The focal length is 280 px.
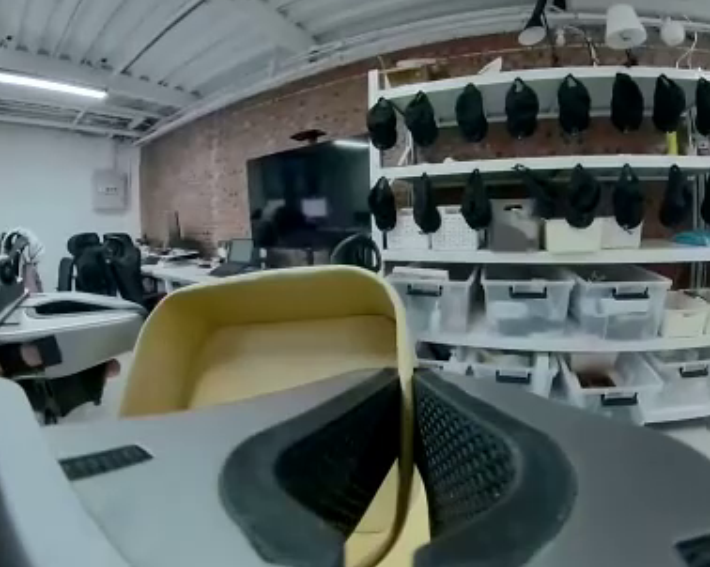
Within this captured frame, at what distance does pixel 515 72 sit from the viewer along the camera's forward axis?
0.913 meters

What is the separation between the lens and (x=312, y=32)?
196.5 cm

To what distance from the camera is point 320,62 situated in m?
1.950

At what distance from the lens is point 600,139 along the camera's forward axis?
119.7 cm

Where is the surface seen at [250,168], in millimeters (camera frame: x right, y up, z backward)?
(-850, 883, -2120)

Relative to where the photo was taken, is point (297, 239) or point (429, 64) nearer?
point (429, 64)

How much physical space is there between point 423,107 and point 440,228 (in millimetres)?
583

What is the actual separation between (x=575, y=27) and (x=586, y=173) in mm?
1278

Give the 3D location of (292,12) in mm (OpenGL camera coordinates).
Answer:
(-609, 2115, -1679)

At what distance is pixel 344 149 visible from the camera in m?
1.660

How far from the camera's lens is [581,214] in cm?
88.8

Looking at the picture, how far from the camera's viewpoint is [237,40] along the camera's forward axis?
2035 millimetres

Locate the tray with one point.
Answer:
(256,350)

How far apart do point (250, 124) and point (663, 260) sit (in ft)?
11.274

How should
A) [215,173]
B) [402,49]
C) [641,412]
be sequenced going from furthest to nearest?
[215,173] > [402,49] > [641,412]

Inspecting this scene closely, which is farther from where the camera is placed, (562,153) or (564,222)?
(562,153)

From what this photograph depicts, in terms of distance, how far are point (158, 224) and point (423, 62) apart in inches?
174.42

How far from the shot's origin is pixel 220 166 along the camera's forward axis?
9.852 ft
